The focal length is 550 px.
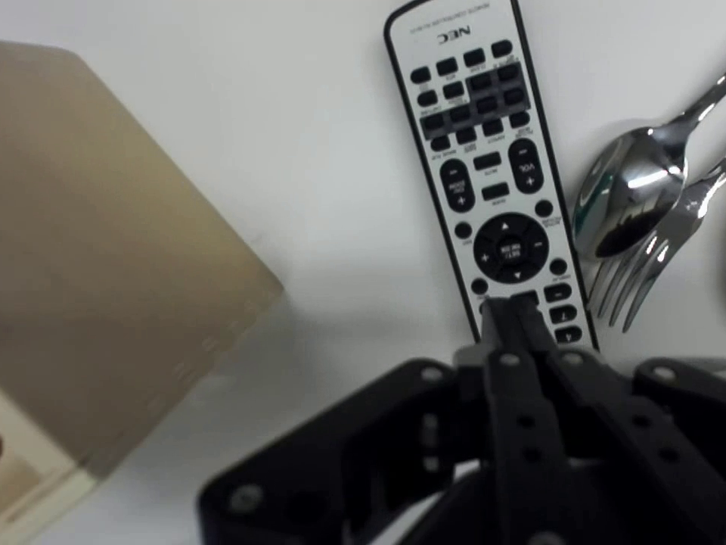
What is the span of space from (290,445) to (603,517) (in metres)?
0.052

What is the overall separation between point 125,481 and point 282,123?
222 millimetres

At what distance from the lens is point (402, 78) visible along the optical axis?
0.700ft

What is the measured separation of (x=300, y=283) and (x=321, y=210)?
0.038 m

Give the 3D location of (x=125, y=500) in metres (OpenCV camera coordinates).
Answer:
(-0.135, 0.131, 0.329)

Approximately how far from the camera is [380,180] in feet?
0.807

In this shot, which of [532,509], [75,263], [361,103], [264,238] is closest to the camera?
[532,509]

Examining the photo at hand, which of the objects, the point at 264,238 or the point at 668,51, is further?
the point at 264,238

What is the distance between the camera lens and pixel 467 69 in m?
0.208

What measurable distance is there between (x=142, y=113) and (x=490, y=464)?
22.8 cm

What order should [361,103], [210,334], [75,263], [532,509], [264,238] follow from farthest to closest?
[264,238], [361,103], [210,334], [75,263], [532,509]

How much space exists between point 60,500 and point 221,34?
18.4cm

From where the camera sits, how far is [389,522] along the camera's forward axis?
11.1cm

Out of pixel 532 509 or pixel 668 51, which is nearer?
pixel 532 509

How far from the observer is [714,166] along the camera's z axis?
0.219m

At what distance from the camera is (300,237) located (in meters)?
0.261

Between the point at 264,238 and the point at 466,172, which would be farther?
the point at 264,238

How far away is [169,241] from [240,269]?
0.121 ft

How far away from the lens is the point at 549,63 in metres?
0.219

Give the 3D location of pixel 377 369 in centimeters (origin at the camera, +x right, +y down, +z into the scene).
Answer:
(0.8, 4.8, 27.5)

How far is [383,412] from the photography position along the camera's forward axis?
106 millimetres

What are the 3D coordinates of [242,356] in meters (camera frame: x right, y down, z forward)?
(-0.060, 0.042, 0.285)

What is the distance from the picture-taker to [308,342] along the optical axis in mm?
277
